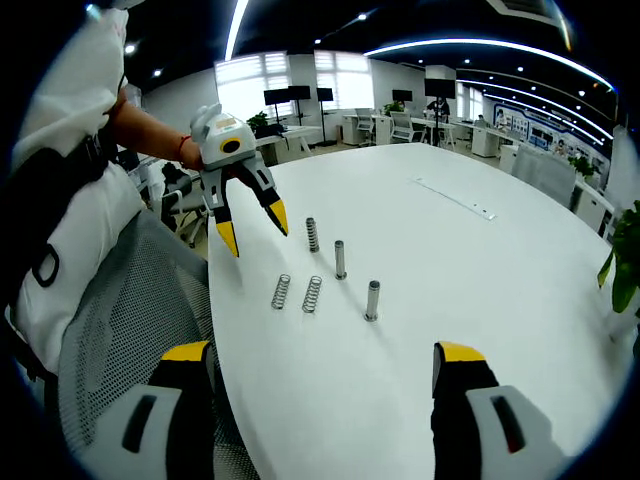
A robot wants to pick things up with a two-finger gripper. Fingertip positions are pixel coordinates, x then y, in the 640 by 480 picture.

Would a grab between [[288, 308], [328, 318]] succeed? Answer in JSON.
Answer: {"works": false, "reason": "slips"}

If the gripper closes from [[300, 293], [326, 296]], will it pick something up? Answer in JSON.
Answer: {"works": true}

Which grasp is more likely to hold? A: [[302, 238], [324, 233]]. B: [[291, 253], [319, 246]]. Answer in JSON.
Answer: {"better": "A", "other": "misses"}

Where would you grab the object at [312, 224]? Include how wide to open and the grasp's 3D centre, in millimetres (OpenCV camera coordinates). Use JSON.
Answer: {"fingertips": [[300, 239], [325, 232]], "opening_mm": 43, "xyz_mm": [-18, -19, 340]}

